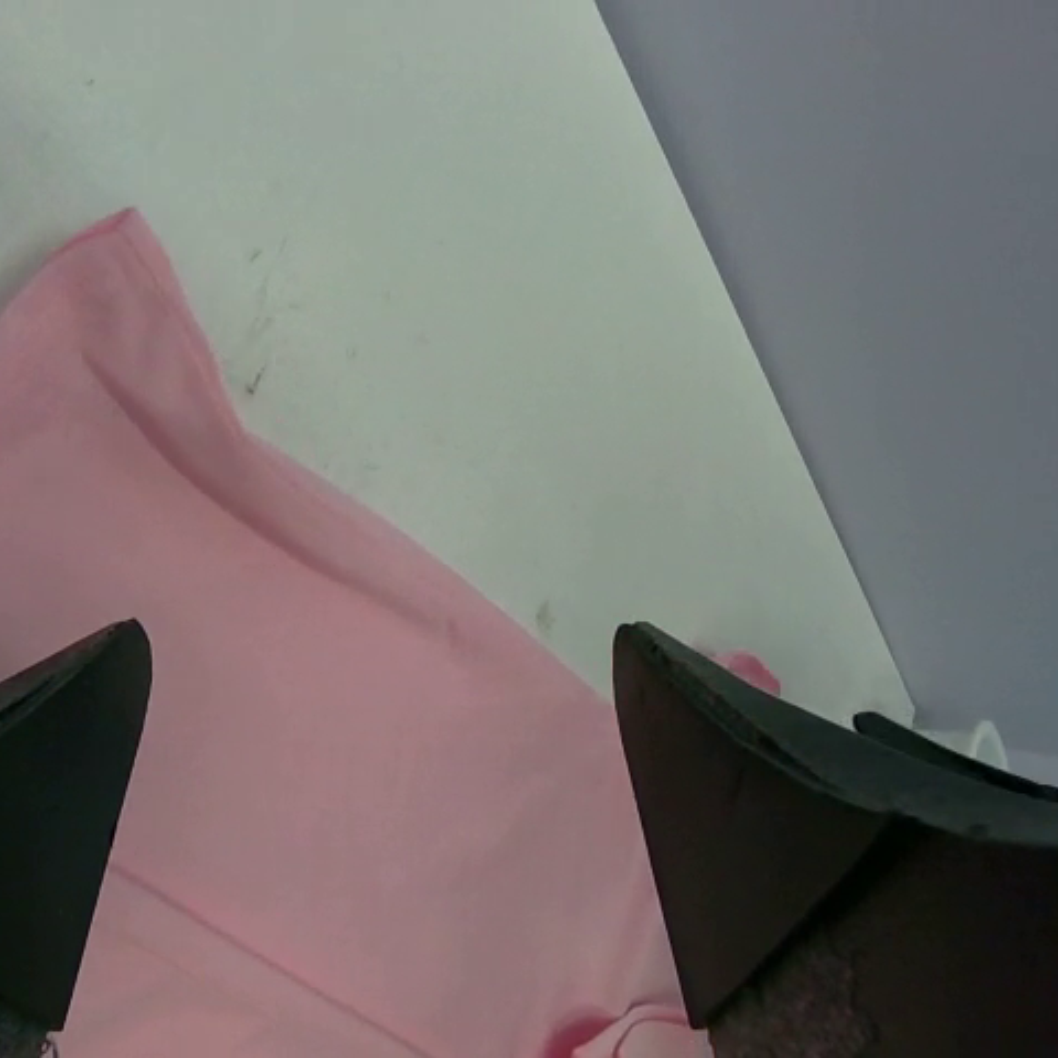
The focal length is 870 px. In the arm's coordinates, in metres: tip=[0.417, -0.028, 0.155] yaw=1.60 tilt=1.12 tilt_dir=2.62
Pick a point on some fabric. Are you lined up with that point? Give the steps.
Fabric: pixel (380, 854)
Where the gripper would land if lowered straight down: (45, 592)
Gap right in the image ≈ 0.135 m
Gap up in the image ≈ -0.111 m
Image right, in the arm's axes = (cos(yaw), sin(yaw)) = (cos(1.60), sin(1.60)) = (-0.029, 1.000)
Image up, in the arm's axes = (-sin(yaw), cos(yaw)) = (-1.000, -0.029)
Move = gap right * image right + gap up * image up = 0.135 * (-0.029, 1.000) + (-0.111) * (-1.000, -0.029) = (0.107, 0.138) m
Goal = tip + move = (0.417, -0.028) + (0.107, 0.138) = (0.524, 0.110) m
Distance to move = sqrt(0.107^2 + 0.138^2) = 0.175 m
Lined up (within 0.02 m)? 0.175 >= 0.02, so no
